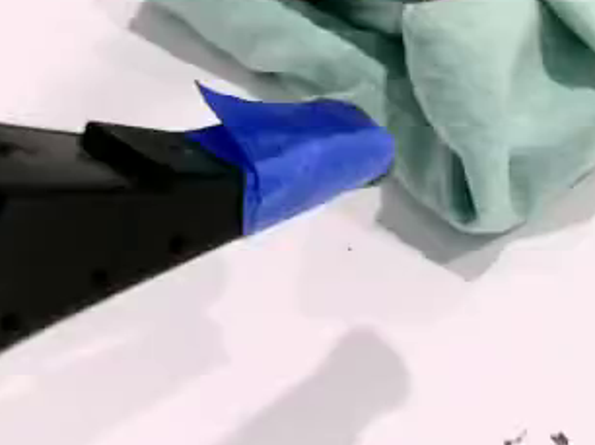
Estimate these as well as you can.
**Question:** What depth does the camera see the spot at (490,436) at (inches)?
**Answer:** Maybe 5.1 inches.

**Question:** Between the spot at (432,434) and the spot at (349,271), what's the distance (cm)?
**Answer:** It's about 3.7 centimeters.

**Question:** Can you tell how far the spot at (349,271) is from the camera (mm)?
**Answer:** Looks like 154 millimeters.

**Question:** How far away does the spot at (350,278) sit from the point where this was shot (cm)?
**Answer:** Roughly 15.3 centimeters.

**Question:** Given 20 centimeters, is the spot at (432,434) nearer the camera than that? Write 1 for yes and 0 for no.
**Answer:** 1

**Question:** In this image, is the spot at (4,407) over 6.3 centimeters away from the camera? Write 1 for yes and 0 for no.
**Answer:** 1

